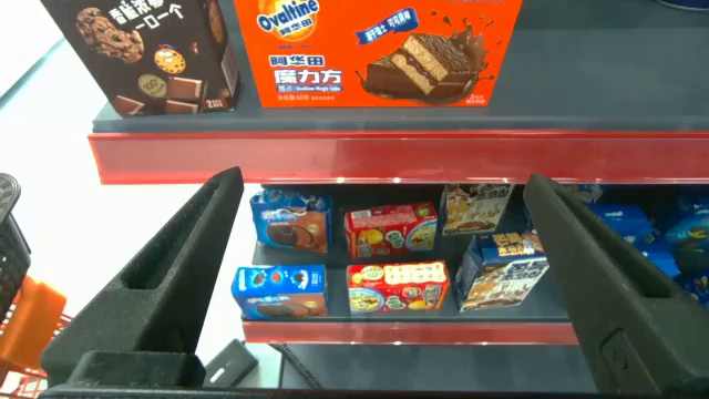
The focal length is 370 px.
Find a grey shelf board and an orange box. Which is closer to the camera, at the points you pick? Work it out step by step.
Grey shelf board: at (604, 71), depth: about 29.5 cm
Orange box: at (366, 53), depth: about 22.3 cm
Compare the depths: 22.3 < 29.5
Closer to the camera: orange box
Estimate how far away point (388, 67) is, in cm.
23.0
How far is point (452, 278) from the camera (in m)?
0.592
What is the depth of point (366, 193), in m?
0.612
